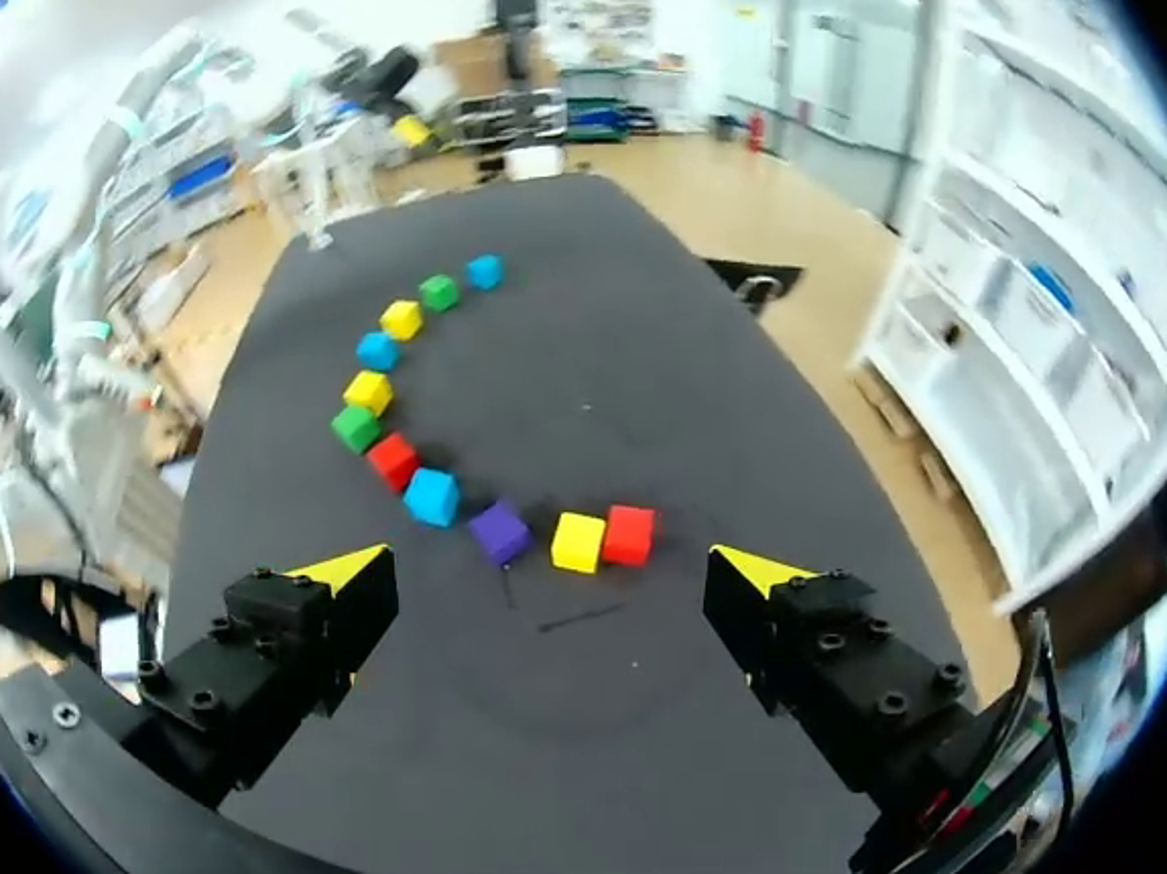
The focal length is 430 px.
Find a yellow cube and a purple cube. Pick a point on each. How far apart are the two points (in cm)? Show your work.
Yellow cube: pixel (578, 539), depth ≈ 27.5 cm
Purple cube: pixel (501, 529), depth ≈ 28.1 cm
Difference across the image ≈ 5.2 cm
Depth difference = 28.1 - 27.5 = 0.6 cm
Total distance = sqrt(difference across the image^2 + depth difference^2) = sqrt(5.2^2 + 0.6^2) = 5.2 cm
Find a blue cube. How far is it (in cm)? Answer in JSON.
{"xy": [434, 488], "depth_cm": 30.3}
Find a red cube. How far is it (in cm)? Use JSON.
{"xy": [627, 539], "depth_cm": 27.4}
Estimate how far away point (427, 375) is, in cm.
42.6
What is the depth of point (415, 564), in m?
0.293
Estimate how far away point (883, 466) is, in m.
1.186
